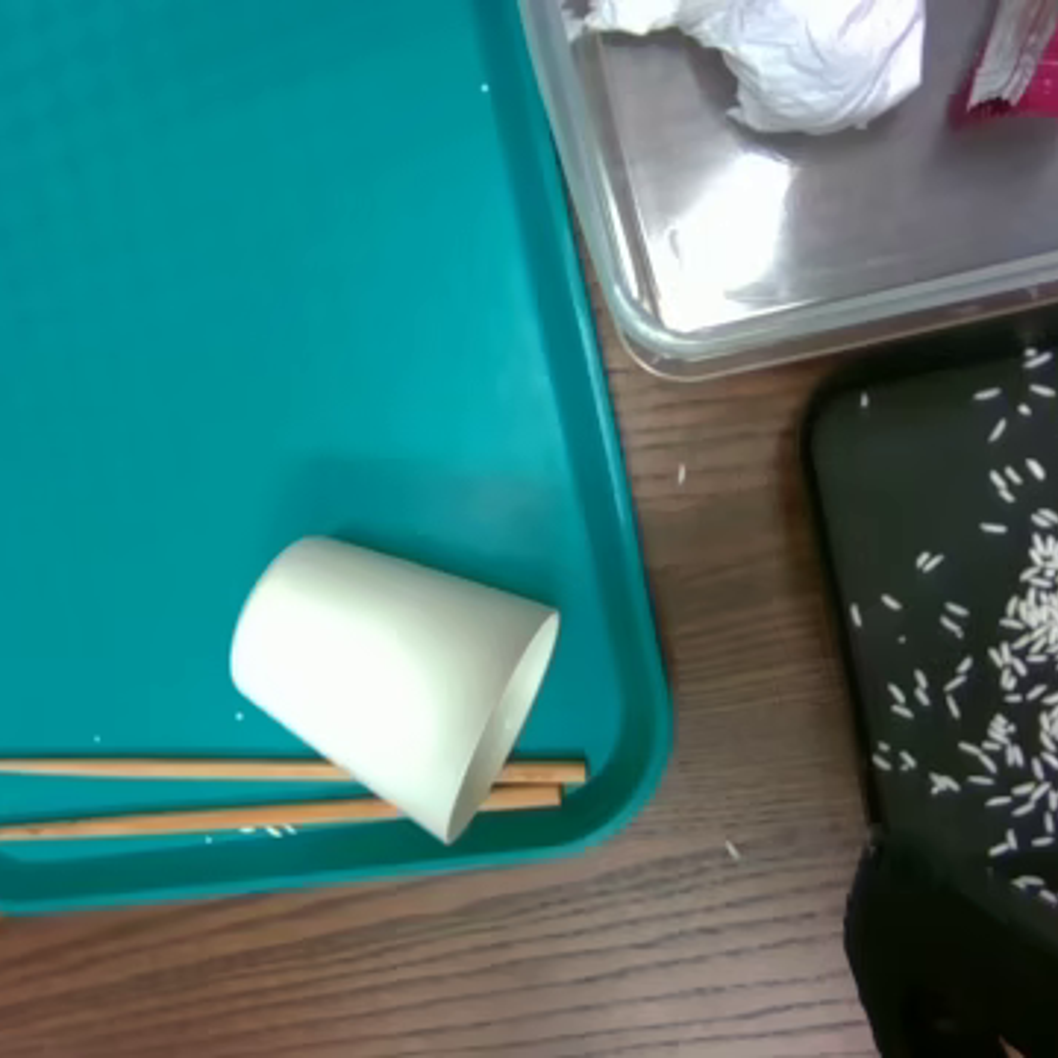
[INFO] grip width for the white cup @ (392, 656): 6.3 cm.
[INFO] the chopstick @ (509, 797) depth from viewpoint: 32.3 cm.
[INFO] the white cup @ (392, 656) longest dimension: 9.8 cm.
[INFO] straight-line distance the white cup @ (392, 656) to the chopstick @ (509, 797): 8.7 cm.
